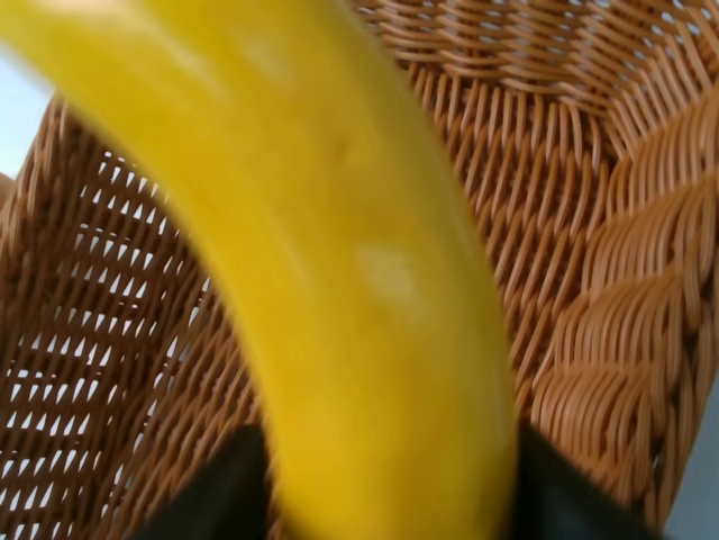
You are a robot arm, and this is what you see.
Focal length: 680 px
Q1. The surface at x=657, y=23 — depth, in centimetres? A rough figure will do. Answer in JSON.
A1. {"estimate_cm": 21}

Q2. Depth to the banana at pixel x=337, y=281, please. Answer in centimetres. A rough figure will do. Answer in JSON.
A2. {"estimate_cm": 7}

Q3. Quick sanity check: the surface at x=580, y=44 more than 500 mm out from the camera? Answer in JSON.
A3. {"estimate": false}

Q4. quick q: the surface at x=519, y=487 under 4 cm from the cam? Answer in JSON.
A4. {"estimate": false}

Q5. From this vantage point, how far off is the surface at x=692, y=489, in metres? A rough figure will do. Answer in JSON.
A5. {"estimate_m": 0.21}

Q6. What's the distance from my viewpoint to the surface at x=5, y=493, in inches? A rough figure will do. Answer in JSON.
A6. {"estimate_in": 9}

